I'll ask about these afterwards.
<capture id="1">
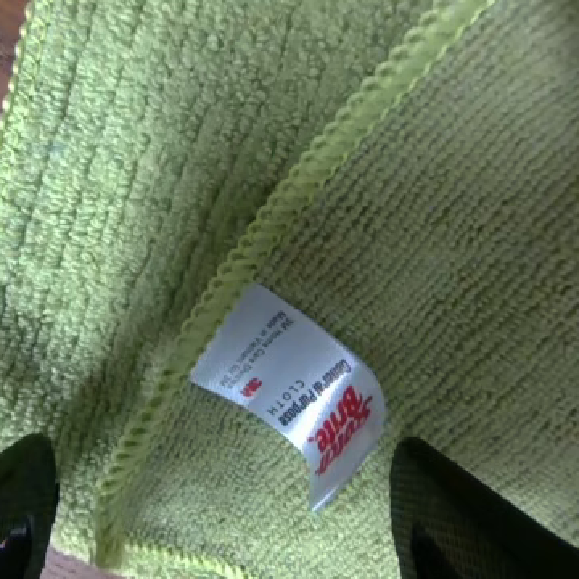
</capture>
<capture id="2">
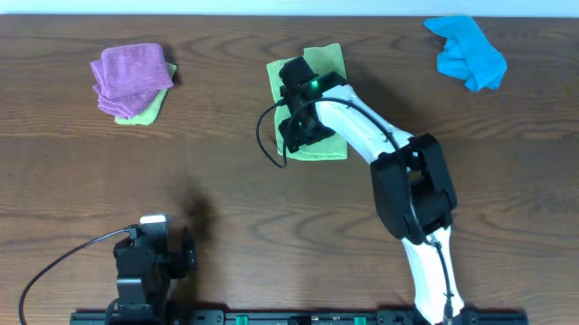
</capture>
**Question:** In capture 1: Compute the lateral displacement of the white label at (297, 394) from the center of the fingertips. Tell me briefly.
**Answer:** For the white label at (297, 394): 1.4 cm to the right.

